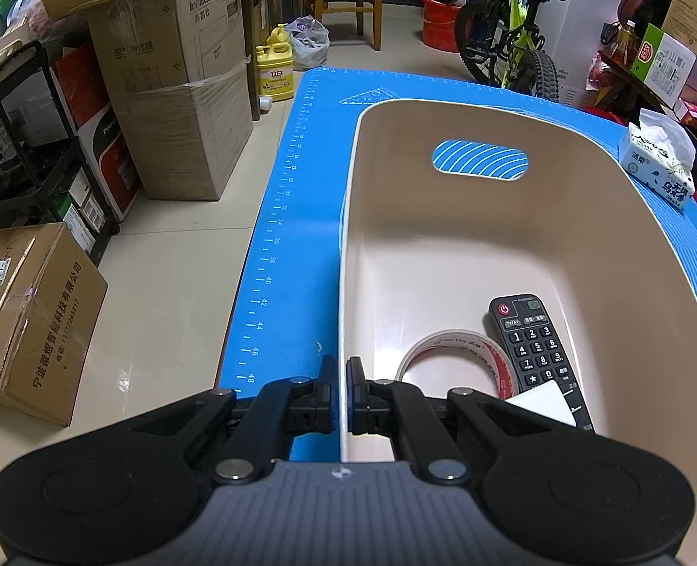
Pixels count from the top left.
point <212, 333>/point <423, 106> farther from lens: point <212, 333>
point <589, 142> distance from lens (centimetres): 21.9
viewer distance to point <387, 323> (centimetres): 25.6
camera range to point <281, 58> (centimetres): 116.6
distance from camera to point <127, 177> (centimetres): 88.7
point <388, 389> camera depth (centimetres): 10.2
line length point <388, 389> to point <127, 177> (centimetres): 108.1
